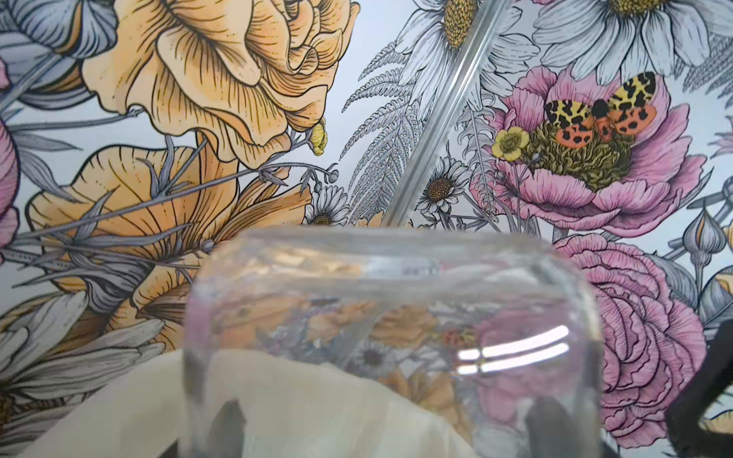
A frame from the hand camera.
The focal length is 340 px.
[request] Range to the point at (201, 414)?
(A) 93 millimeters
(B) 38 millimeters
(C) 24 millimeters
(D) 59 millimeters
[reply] (D)
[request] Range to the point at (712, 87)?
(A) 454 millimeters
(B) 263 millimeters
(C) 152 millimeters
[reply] (A)
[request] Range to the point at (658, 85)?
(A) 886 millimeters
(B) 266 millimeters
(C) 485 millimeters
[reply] (C)
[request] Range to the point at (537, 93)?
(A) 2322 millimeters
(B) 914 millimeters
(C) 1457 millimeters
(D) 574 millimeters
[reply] (D)
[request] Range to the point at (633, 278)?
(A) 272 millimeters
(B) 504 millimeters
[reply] (B)
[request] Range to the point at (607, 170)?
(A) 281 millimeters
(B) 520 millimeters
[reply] (B)
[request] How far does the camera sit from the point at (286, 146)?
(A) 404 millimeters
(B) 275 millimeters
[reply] (A)
